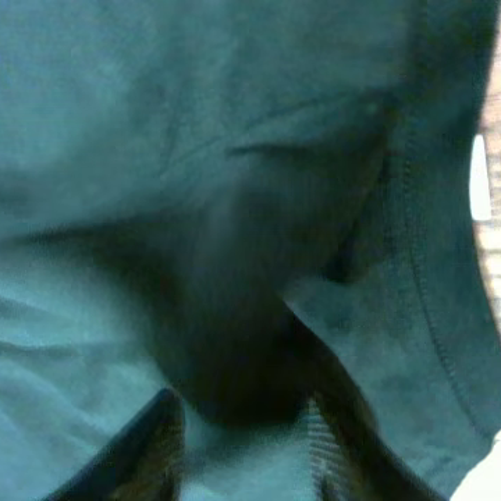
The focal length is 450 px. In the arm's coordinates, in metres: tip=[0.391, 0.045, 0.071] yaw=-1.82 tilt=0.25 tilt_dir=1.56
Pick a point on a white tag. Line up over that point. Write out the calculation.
White tag: at (479, 183)
Where the gripper would land: (296, 258)
Offset right in the picture ~ 0.053 m
Offset up in the picture ~ 0.030 m
Picture right, in the arm's axes = (cos(yaw), sin(yaw)) = (cos(-1.82), sin(-1.82)) = (-0.247, -0.969)
Picture up, in the arm's axes = (-sin(yaw), cos(yaw)) = (0.969, -0.247)
Move = offset right * picture right + offset up * picture up = 0.053 * (-0.247, -0.969) + 0.030 * (0.969, -0.247) = (0.016, -0.059) m
Target = tip + move = (0.391, 0.045) + (0.016, -0.059) = (0.407, -0.014) m
Length of the move = sqrt(0.016**2 + (-0.059)**2) = 0.061 m
Lined up already (within 0.02 m)? 0.061 >= 0.02, so no
